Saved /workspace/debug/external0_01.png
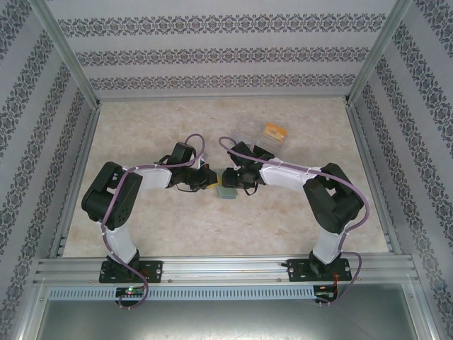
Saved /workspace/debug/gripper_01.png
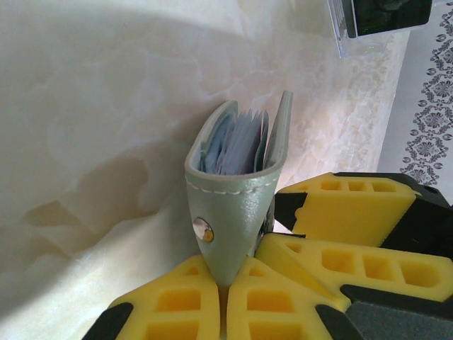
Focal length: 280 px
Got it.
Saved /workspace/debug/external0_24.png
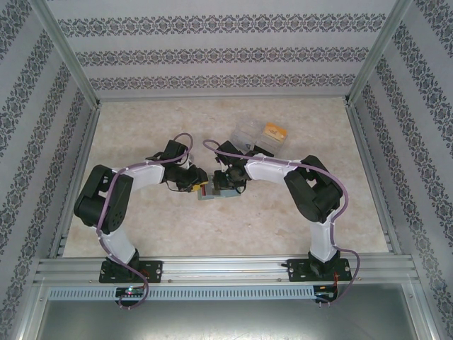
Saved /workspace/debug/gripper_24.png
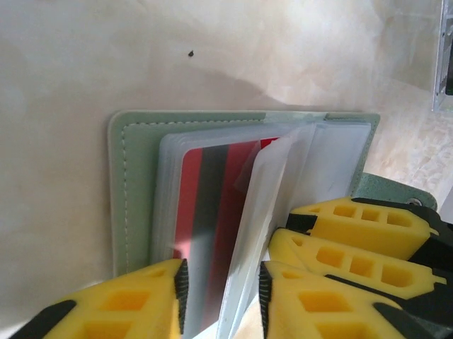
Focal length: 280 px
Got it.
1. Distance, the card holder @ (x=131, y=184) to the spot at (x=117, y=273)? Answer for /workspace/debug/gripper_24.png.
Somewhere around 31 millimetres.
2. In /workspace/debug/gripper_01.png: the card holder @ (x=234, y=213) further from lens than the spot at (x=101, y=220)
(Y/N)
N.
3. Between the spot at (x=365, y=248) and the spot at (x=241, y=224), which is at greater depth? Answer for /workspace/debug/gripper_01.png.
The spot at (x=365, y=248) is the more distant one.
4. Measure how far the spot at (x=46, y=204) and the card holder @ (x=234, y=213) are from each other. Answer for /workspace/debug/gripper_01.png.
Just about 53 millimetres.
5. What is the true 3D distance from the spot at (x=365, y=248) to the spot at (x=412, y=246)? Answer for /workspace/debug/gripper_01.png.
I get 55 millimetres.
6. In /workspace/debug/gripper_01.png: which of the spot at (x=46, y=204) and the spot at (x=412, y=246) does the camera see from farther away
The spot at (x=412, y=246), by depth.
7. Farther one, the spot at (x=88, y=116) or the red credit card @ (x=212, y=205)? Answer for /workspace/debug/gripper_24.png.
The red credit card @ (x=212, y=205) lies farther out.
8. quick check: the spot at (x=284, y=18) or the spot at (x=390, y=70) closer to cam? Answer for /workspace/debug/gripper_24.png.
The spot at (x=284, y=18) is closer to the camera.
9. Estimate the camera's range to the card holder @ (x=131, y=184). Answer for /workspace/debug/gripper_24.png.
80 millimetres, roughly.
